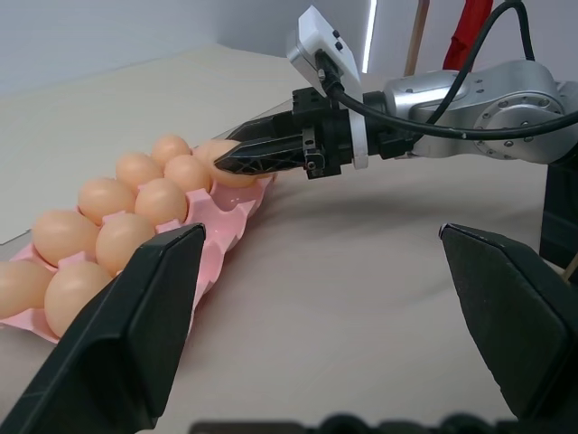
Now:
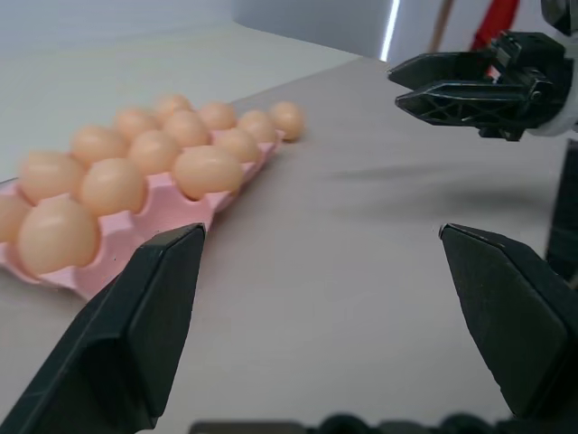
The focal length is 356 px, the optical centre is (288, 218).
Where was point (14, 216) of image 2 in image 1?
[37, 281]
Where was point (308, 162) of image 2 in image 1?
[305, 189]
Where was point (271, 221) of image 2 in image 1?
[277, 255]
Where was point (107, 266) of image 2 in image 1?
hidden
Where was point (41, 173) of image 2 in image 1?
[56, 234]
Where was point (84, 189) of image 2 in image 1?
[99, 247]
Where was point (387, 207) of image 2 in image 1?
[385, 229]
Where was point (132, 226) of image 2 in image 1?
hidden
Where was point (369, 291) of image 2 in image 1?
[377, 318]
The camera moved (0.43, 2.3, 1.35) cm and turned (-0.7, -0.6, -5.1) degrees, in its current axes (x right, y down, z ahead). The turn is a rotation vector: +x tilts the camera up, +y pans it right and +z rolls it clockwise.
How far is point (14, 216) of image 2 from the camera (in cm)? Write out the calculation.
Same point in image 1: (37, 281)
Lens distortion: small
Corrected for the turn = (37, 281) rotated by (0.7, 0.6, 5.1) degrees = (39, 254)
Disparity in y = 254 - 216 = 38 px
Pixels from centre = 254 - 218 = 36 px
Depth = (focal length * move down - pixels from centre * move ahead) / disparity = (356 * 2.3 - 36 * 1.35) / 38 = (818.8 - 48.6) / 38 = 770.2 / 38 = 20.3 cm
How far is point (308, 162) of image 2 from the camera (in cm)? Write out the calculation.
Same point in image 1: (305, 189)
Lens distortion: small
Corrected for the turn = (305, 189) rotated by (0.7, 0.6, 5.1) degrees = (311, 186)
Disparity in y = 186 - 162 = 24 px
Pixels from centre = 186 - 218 = -32 px
Depth = (focal length * move down - pixels from centre * move ahead) / disparity = (356 * 2.3 - (-32) * 1.35) / 24 = (818.8 - (-43.2)) / 24 = 862 / 24 = 35.9 cm
